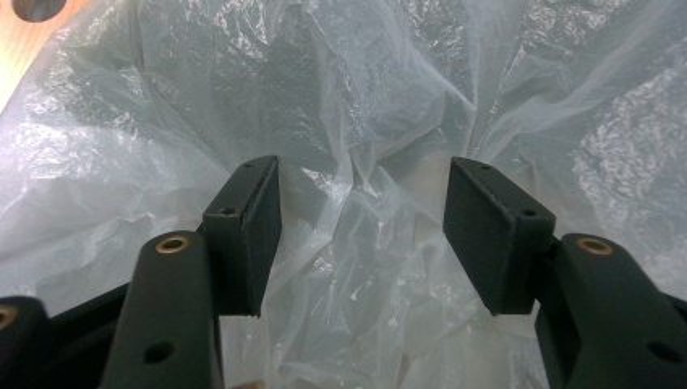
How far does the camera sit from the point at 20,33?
312mm
